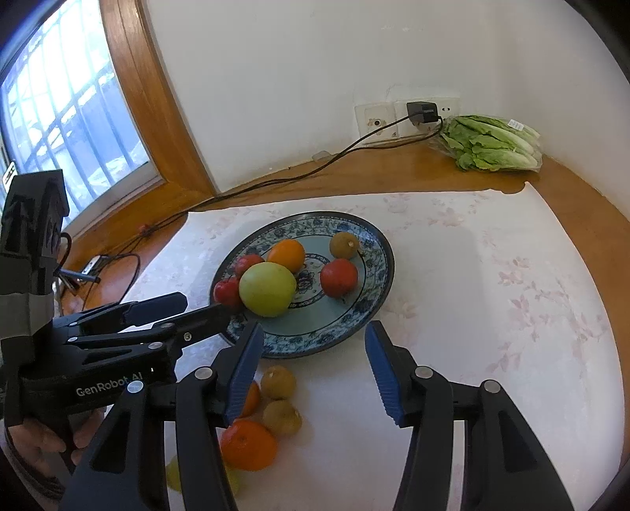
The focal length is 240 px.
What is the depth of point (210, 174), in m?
0.461
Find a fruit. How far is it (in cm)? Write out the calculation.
Location: (267, 286)
Opposite edges: (254, 312), (278, 264)
Size in the image = sqrt((278 - 254)**2 + (312 - 264)**2) = 54 px
True size ~ 4.3 cm
Distance from the camera = focal length * true size / size in the image = 240 * 4.3 / 54 = 19.1 cm
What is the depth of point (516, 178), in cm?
28.0
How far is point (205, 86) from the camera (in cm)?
33.7
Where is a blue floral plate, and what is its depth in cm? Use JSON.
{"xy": [315, 322], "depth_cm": 19.0}
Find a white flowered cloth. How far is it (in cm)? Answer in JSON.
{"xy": [495, 295], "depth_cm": 16.0}
